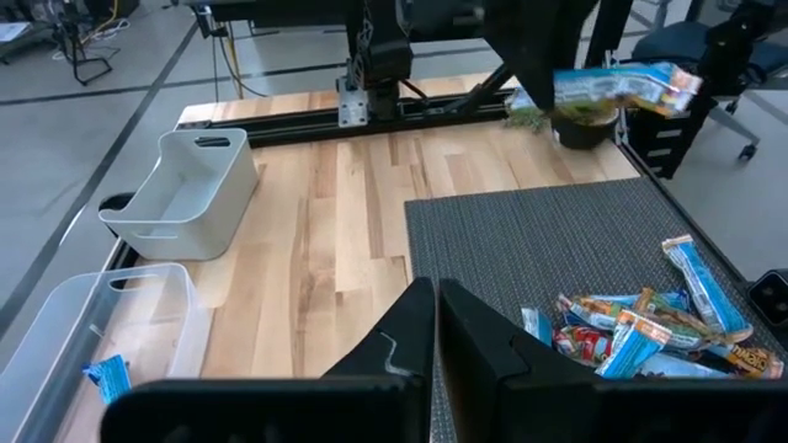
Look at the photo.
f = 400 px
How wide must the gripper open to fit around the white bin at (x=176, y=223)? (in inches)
8.7 inches
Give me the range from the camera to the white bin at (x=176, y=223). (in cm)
The depth is 46.6 centimeters.
